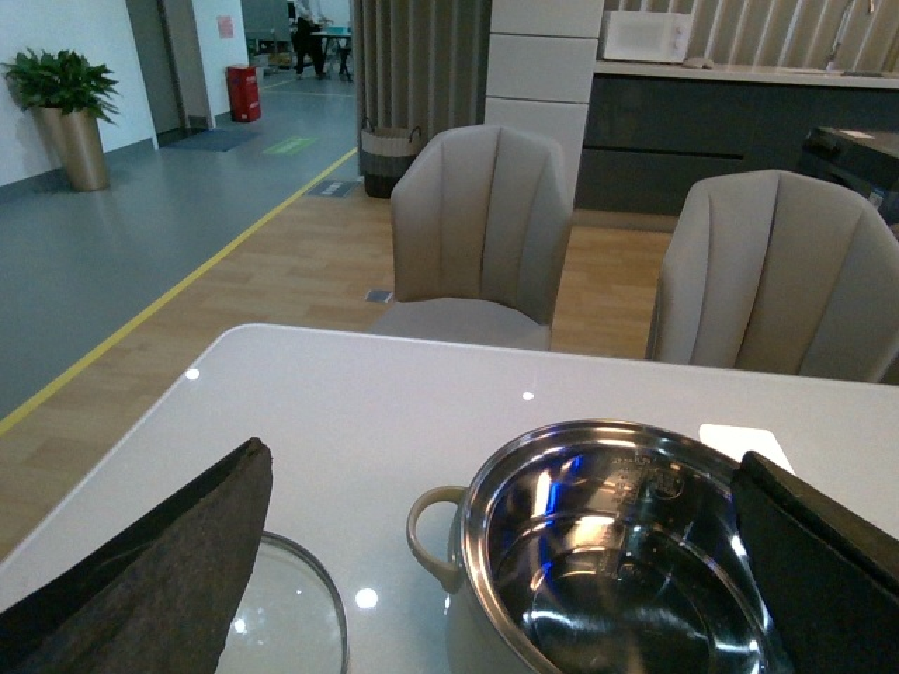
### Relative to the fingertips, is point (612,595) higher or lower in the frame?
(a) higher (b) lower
(b)

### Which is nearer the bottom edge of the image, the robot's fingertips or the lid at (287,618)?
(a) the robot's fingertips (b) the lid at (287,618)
(b)

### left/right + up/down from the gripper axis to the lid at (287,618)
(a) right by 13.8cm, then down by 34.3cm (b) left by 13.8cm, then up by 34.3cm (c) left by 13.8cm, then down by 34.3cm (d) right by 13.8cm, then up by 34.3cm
(c)

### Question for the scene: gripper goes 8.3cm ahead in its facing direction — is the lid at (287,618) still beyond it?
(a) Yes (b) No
(a)

